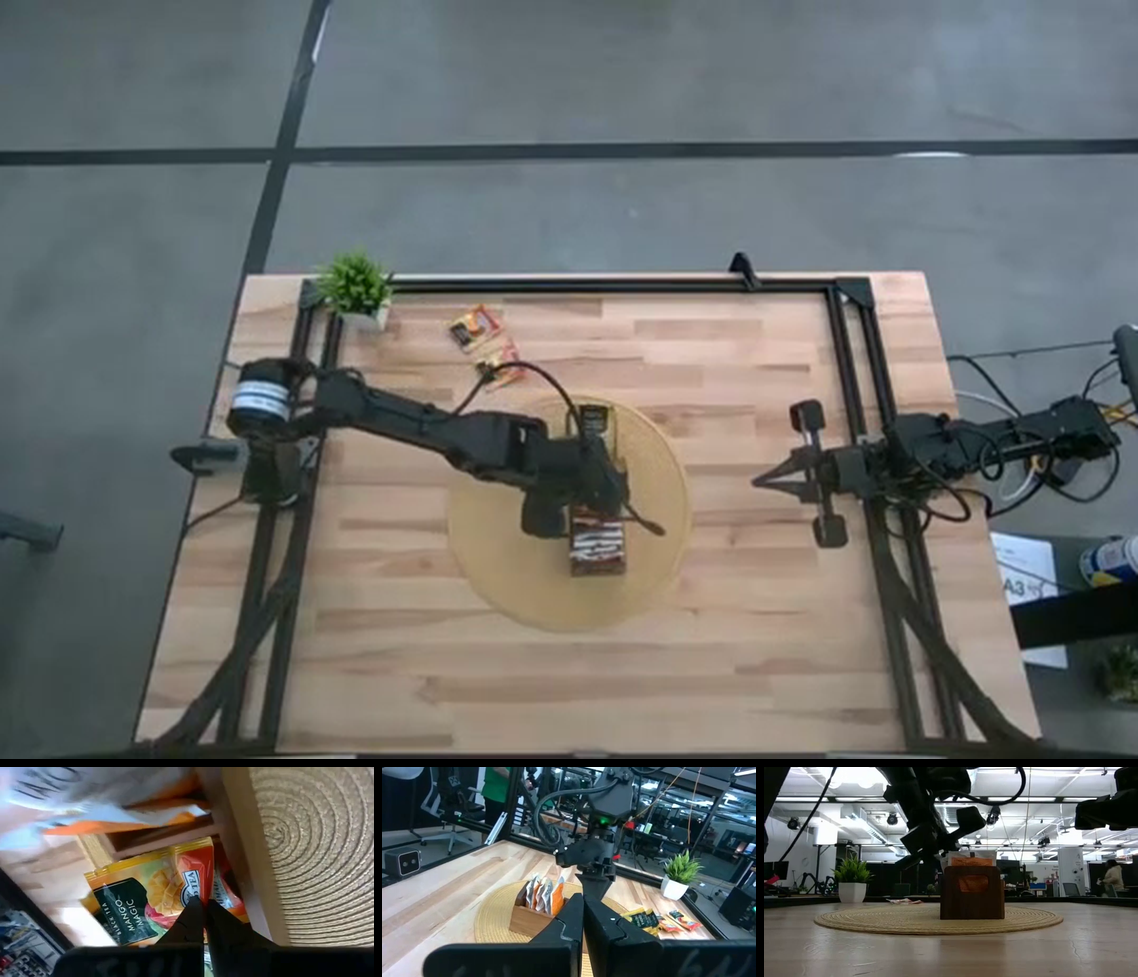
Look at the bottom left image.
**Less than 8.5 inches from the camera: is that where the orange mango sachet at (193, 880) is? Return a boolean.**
true

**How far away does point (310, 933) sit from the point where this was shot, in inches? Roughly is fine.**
6 inches

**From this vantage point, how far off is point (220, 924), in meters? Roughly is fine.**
0.08 meters

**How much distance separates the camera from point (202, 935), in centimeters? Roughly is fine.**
7 centimeters

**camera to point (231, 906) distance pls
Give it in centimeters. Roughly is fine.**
12 centimeters

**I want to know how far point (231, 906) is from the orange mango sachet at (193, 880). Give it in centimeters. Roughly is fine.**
3 centimeters

